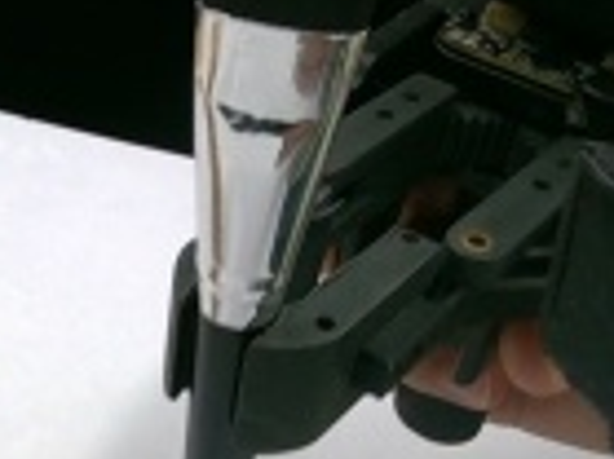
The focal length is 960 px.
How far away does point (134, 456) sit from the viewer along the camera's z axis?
0.336 m

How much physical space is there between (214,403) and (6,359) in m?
0.251

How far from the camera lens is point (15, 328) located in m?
0.391

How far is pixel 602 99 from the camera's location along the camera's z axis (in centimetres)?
20.4

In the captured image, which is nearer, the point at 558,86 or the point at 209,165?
the point at 209,165

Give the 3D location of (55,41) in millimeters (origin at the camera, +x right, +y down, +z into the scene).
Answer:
(-302, -226, 1117)

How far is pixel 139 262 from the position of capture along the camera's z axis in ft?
1.516

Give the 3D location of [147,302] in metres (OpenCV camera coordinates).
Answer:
(-0.073, 0.033, 0.430)

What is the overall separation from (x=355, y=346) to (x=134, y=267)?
32.2 cm

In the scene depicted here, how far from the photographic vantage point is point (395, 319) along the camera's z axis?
15.7cm

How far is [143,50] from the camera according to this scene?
3.523 feet

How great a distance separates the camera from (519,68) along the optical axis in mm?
211

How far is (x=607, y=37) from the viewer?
21.3cm

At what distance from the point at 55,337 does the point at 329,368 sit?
27.3 cm

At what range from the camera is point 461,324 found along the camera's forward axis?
16.8 centimetres

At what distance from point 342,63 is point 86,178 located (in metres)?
0.451

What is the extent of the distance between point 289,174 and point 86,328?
0.304 meters

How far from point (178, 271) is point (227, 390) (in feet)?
0.070

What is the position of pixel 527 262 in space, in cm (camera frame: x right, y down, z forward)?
(3.6, 0.6, 17.3)
